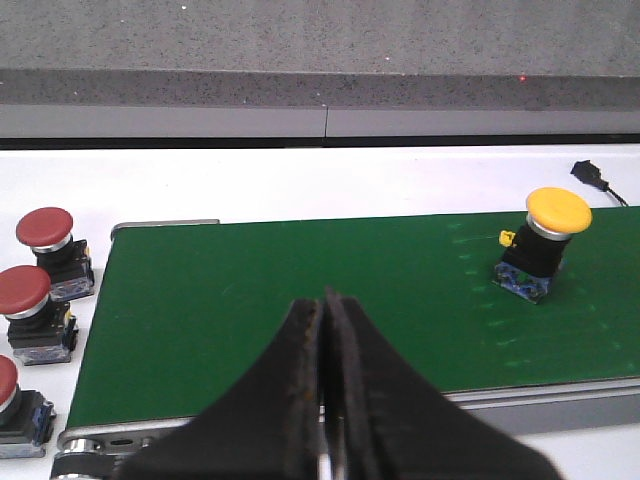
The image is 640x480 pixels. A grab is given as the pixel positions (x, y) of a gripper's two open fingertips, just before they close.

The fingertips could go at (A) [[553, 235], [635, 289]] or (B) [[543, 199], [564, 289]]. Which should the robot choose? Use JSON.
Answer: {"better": "B", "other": "finger_hits_object"}

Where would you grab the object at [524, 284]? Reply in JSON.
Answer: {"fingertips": [[499, 219], [586, 264]]}

